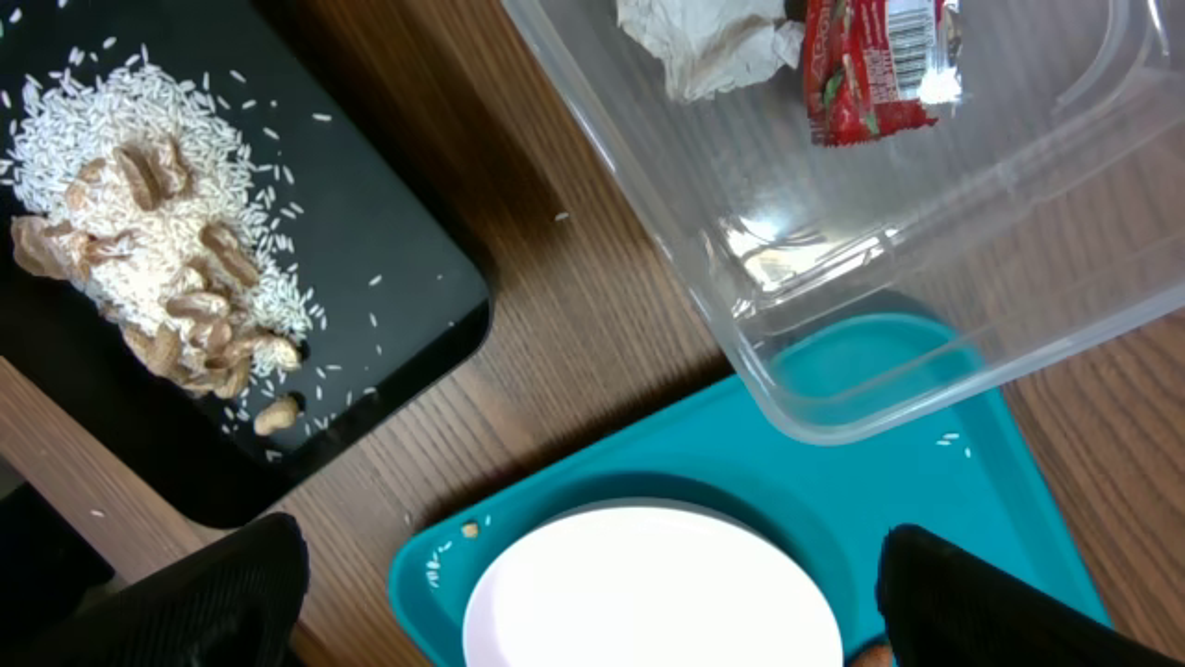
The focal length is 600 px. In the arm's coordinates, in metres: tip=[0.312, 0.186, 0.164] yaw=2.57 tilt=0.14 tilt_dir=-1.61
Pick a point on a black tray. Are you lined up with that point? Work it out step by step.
Black tray: pixel (367, 232)
Going straight down, the gripper lands at: (622, 282)
Gap right in the image: about -0.109 m
Gap up in the image: about 0.019 m
Image right, in the arm's axes = (cos(yaw), sin(yaw)) = (cos(2.57), sin(2.57)) = (-0.841, 0.541)
Image up, in the arm's axes = (-sin(yaw), cos(yaw)) = (-0.541, -0.841)
Move = gap right * image right + gap up * image up = -0.109 * (-0.841, 0.541) + 0.019 * (-0.541, -0.841) = (0.081, -0.075) m
Goal = tip + move = (0.312, 0.186) + (0.081, -0.075) = (0.393, 0.111) m
Length of the move = sqrt(0.081^2 + (-0.075)^2) = 0.110 m
Lined up (within 0.02 m)? 0.110 >= 0.02, so no
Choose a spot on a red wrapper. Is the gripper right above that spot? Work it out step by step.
Red wrapper: pixel (871, 47)
Going straight down, the gripper lands at: (622, 282)
Gap right in the image: about 0.080 m
Gap up in the image: about 0.088 m
Image right, in the arm's axes = (cos(yaw), sin(yaw)) = (cos(2.57), sin(2.57)) = (-0.841, 0.541)
Image up, in the arm's axes = (-sin(yaw), cos(yaw)) = (-0.541, -0.841)
Move = gap right * image right + gap up * image up = 0.080 * (-0.841, 0.541) + 0.088 * (-0.541, -0.841) = (-0.115, -0.031) m
Goal = tip + move = (0.312, 0.186) + (-0.115, -0.031) = (0.197, 0.155) m
Length of the move = sqrt((-0.115)^2 + (-0.031)^2) = 0.119 m
Lined up (within 0.02 m)? 0.119 >= 0.02, so no
